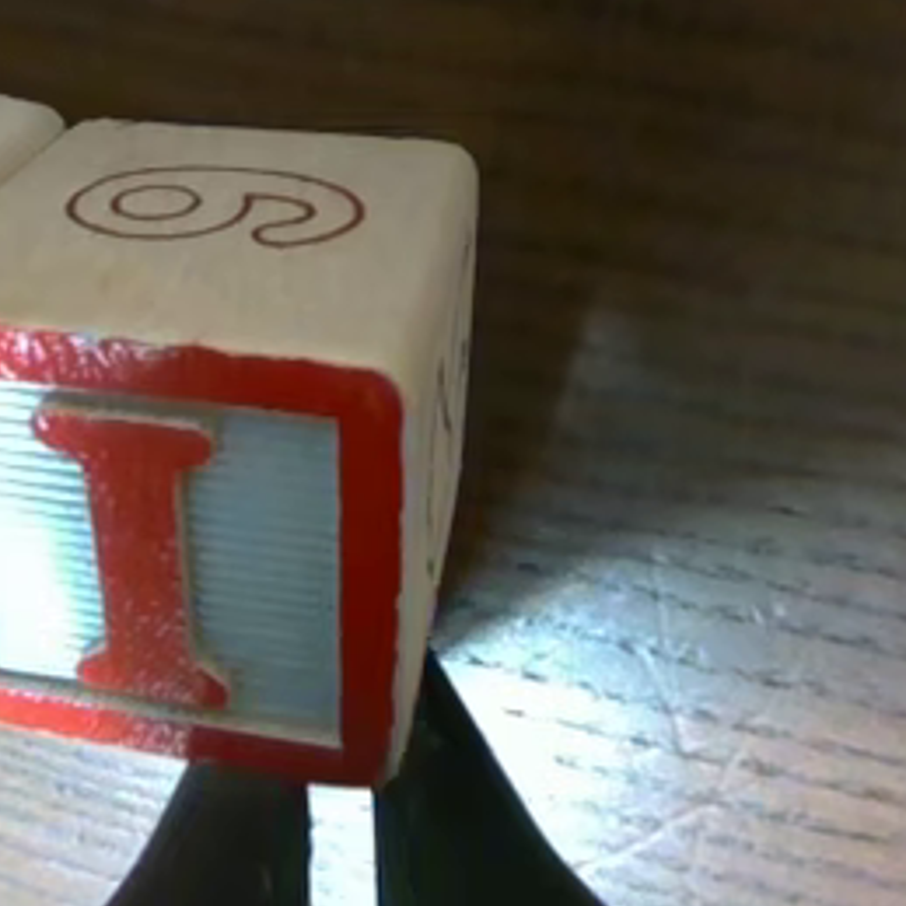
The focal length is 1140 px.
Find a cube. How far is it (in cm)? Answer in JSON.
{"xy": [169, 341], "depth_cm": 5.7}
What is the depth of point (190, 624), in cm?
6.5
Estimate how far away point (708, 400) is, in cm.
8.3
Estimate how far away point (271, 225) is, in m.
0.068
